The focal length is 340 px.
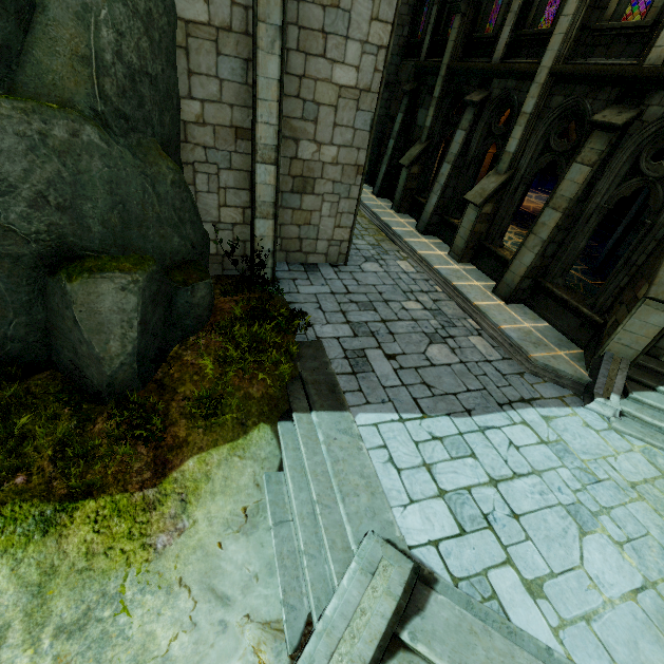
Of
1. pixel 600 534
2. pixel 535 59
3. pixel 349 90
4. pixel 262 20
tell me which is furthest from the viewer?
pixel 535 59

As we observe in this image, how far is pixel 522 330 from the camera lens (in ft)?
28.5

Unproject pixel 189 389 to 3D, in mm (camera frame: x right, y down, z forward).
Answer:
(-2436, 974, 5760)

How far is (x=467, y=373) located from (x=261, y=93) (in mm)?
7251

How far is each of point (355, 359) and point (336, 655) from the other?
464 centimetres

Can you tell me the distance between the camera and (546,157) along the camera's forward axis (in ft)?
30.9

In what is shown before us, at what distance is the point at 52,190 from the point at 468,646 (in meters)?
7.21

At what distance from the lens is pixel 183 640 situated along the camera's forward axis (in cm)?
383

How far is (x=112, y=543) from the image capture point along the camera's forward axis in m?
4.32

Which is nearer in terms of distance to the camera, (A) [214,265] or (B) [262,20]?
(B) [262,20]

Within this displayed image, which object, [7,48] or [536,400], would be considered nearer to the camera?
[7,48]

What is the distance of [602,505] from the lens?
5.29 metres

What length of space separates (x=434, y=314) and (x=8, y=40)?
894cm

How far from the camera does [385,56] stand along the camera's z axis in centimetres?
779

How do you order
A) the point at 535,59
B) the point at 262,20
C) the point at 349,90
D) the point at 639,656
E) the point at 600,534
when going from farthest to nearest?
the point at 535,59 → the point at 349,90 → the point at 262,20 → the point at 600,534 → the point at 639,656

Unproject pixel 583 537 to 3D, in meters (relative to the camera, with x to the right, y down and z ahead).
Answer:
(3.58, 2.94, 4.81)

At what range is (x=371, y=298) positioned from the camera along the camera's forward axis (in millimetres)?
9389

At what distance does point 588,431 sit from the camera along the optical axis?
6.57 metres

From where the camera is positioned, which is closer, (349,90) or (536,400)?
(536,400)

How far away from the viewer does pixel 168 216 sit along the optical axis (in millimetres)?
5770

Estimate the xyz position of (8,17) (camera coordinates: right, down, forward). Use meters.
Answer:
(-3.71, -3.61, 3.89)

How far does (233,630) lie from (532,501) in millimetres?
4461

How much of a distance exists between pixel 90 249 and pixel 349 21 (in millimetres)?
7157
